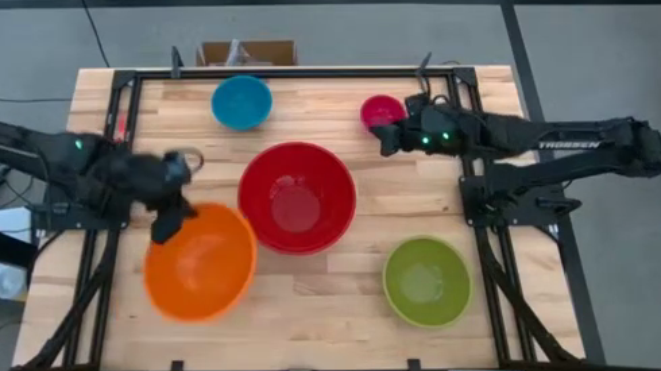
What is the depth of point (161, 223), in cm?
73.0
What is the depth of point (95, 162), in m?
0.69
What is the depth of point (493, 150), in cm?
72.5
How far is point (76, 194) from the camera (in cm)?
88.1
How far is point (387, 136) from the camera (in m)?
0.78
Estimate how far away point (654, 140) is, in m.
0.72
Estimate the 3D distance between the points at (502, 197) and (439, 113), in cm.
31.6
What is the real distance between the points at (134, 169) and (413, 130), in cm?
50.5
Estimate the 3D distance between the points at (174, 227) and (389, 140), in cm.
40.5
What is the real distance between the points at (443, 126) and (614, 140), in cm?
27.1
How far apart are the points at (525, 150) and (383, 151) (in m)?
0.24
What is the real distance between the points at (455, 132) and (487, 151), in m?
0.07
